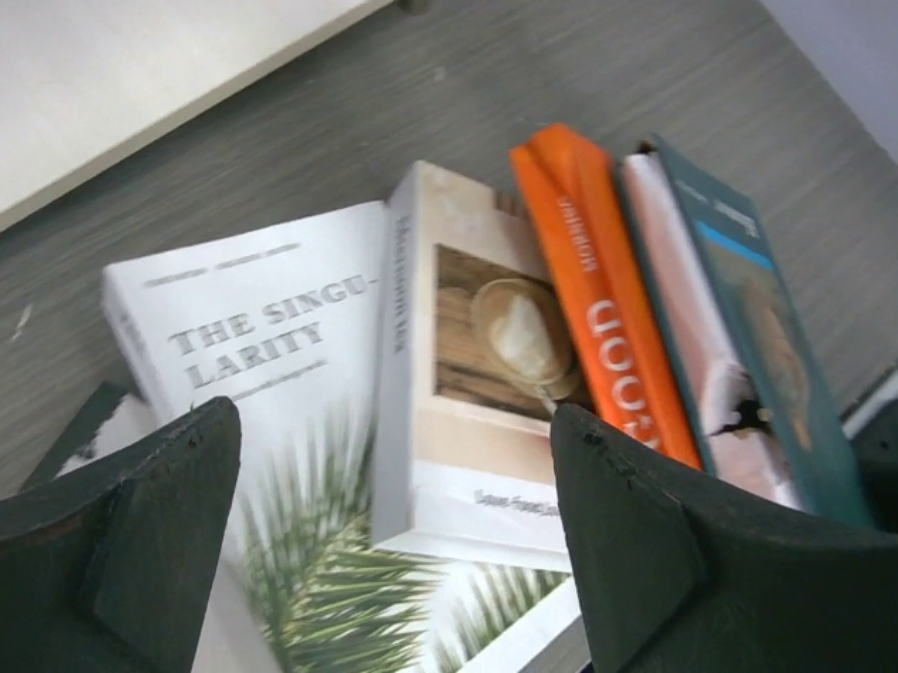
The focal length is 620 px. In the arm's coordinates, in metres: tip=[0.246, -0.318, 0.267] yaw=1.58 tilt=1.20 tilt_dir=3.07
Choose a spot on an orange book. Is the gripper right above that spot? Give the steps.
Orange book: at (561, 164)
Spot straight below the gripper: (330, 474)
Offset right in the picture ~ 0.111 m
Offset up in the picture ~ 0.159 m
Picture right, in the arm's axes = (cos(yaw), sin(yaw)) = (cos(1.58), sin(1.58)) = (-0.009, 1.000)
Picture up, in the arm's axes = (-sin(yaw), cos(yaw)) = (-1.000, -0.009)
Move = offset right * picture right + offset up * picture up = 0.111 * (-0.009, 1.000) + 0.159 * (-1.000, -0.009) = (-0.160, 0.110) m
Target = tip + move = (0.246, -0.318) + (-0.160, 0.110) = (0.086, -0.208) m
Length of the move = sqrt((-0.160)**2 + 0.110**2) = 0.194 m
Lined up (within 0.02 m)? 0.194 >= 0.02, so no
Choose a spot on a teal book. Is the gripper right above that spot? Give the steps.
Teal book: at (745, 281)
Spot straight below the gripper: (330, 474)
Offset right in the picture ~ 0.240 m
Offset up in the picture ~ 0.116 m
Picture right, in the arm's axes = (cos(yaw), sin(yaw)) = (cos(1.58), sin(1.58)) = (-0.009, 1.000)
Picture up, in the arm's axes = (-sin(yaw), cos(yaw)) = (-1.000, -0.009)
Move = offset right * picture right + offset up * picture up = 0.240 * (-0.009, 1.000) + 0.116 * (-1.000, -0.009) = (-0.118, 0.239) m
Target = tip + move = (0.246, -0.318) + (-0.118, 0.239) = (0.128, -0.079) m
Length of the move = sqrt((-0.118)**2 + 0.239**2) = 0.267 m
Lined up (within 0.02 m)? 0.267 >= 0.02, so no
